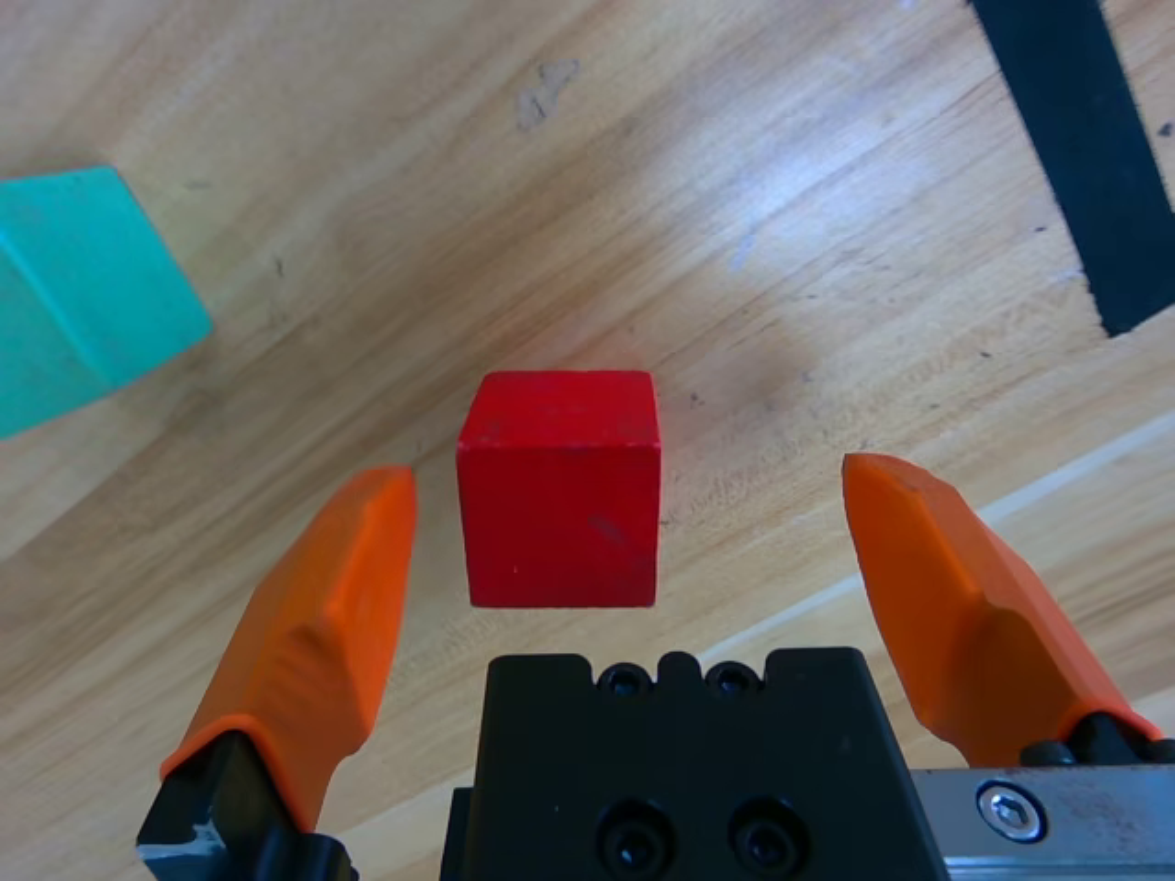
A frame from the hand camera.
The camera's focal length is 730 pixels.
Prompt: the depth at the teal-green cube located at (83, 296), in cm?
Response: 13.6 centimeters

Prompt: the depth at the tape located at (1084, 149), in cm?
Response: 14.9 centimeters

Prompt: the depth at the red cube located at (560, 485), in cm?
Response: 14.1 centimeters

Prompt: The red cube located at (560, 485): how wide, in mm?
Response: 39 millimeters

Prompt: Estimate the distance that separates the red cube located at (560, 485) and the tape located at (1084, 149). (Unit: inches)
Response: 5.1 inches

